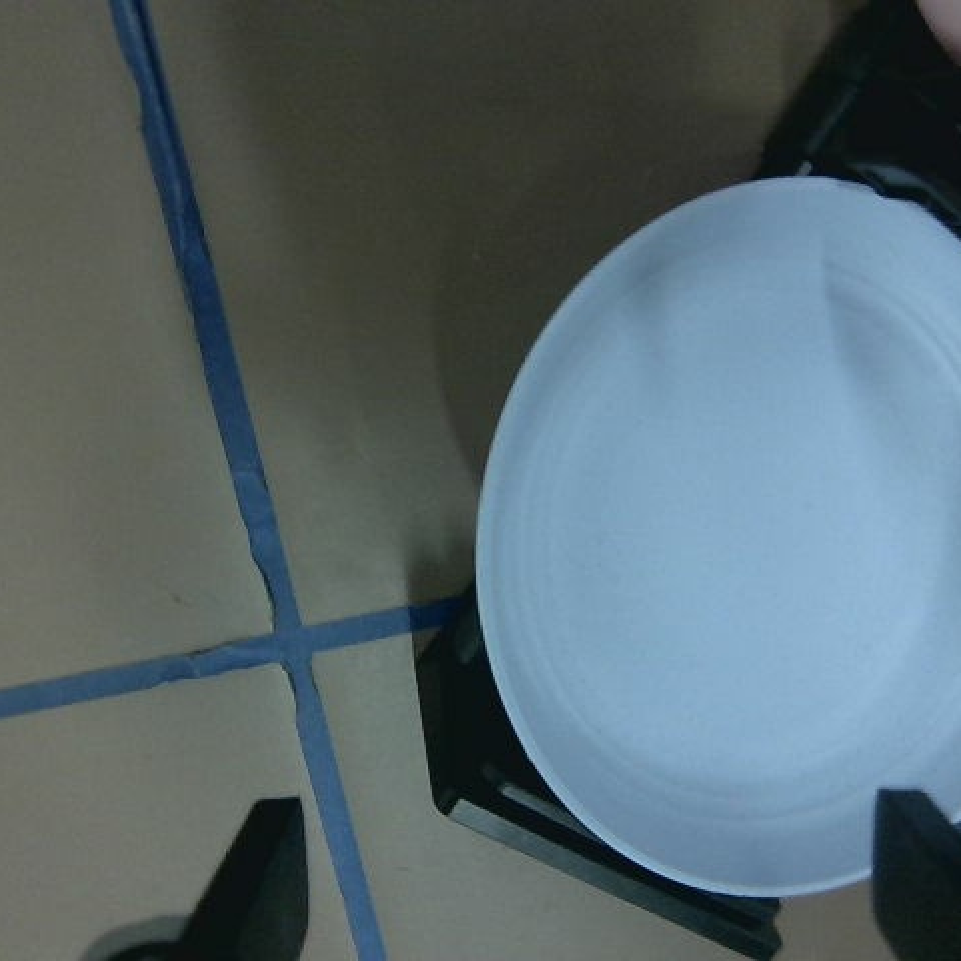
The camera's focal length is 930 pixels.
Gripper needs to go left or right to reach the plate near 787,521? I'm going with right.
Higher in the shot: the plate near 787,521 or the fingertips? In the shot, the plate near 787,521 appears higher than the fingertips.
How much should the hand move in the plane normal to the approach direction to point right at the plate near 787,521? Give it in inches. It's 2.9 in right and 1.2 in up.
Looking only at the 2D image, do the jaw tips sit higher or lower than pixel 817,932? In the 2D image, the jaw tips appear higher than pixel 817,932.
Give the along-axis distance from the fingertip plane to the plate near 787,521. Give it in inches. Roughly 5.3 in.
